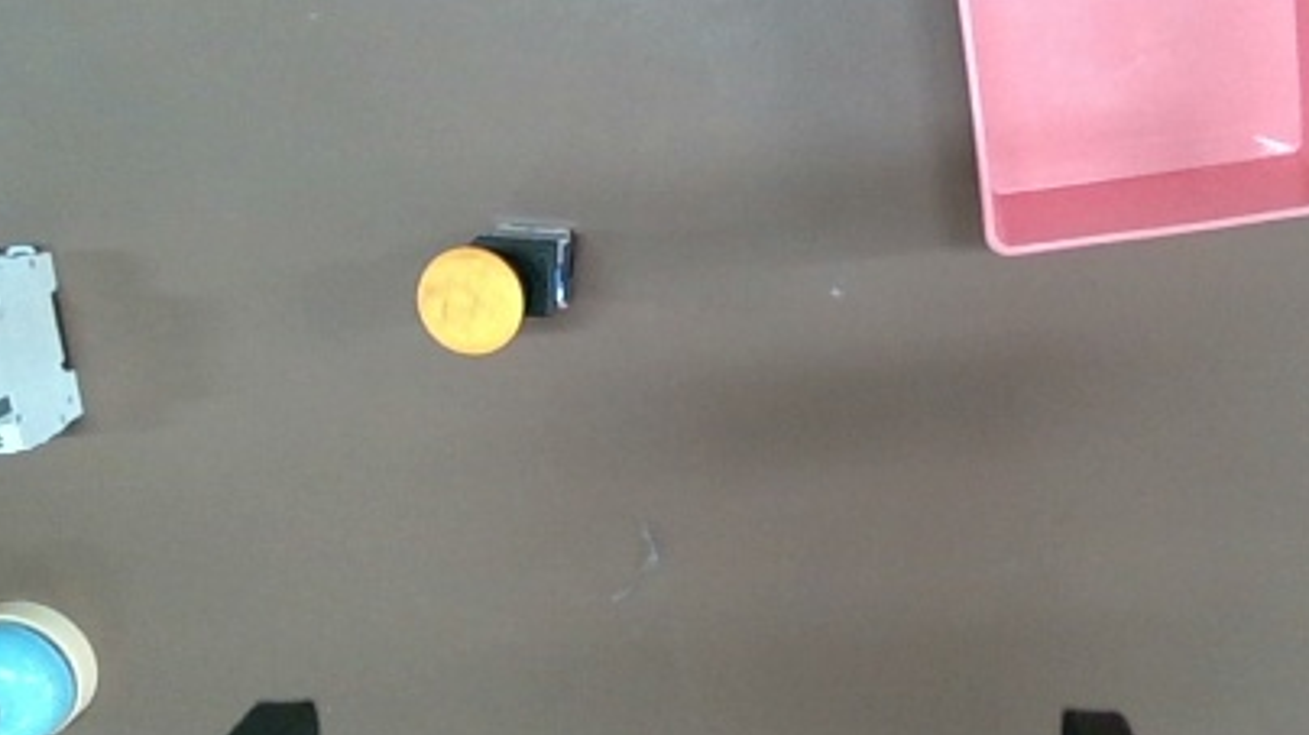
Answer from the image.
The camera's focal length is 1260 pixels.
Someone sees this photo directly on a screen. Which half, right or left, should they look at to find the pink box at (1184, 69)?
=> right
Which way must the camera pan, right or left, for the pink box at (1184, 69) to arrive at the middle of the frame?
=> right
